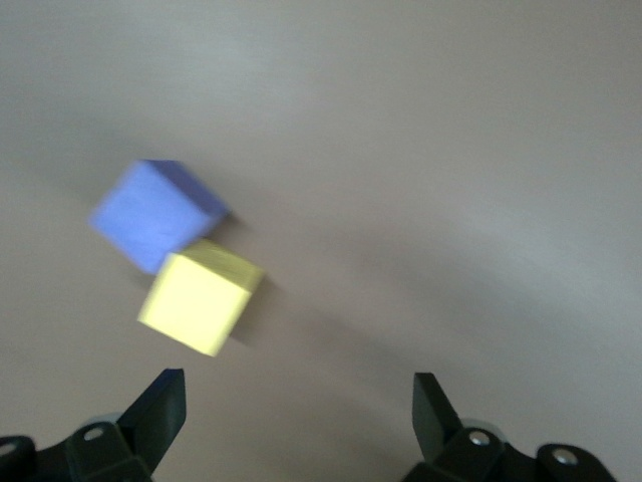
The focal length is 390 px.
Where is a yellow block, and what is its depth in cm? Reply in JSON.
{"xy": [201, 301], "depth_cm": 28.9}
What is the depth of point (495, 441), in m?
0.104
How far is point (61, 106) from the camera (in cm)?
31.7
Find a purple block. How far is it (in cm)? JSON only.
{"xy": [155, 215], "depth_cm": 27.7}
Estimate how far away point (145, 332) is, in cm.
36.0
